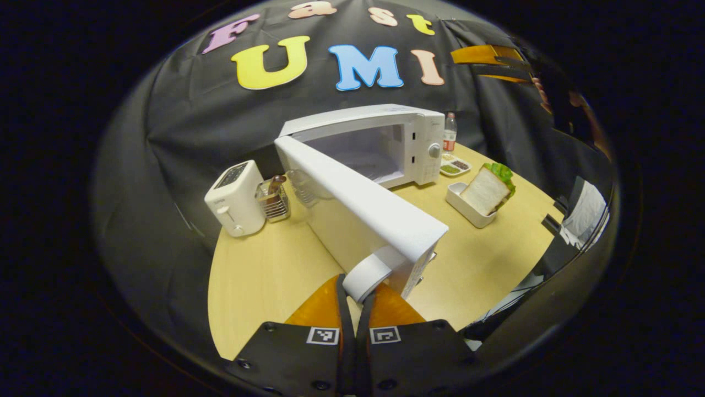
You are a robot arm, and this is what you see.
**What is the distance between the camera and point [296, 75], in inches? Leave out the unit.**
20.6

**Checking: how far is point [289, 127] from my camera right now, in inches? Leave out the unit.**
16.2

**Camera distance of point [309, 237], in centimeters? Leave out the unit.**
43.2

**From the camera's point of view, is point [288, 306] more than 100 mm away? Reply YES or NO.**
YES

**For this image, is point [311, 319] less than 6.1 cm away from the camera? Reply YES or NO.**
NO

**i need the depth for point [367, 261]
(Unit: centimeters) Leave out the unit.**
12.9

